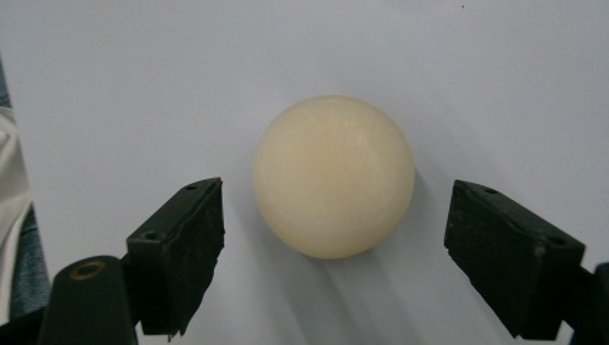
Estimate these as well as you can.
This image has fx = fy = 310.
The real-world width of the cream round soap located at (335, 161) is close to 6.3 centimeters.
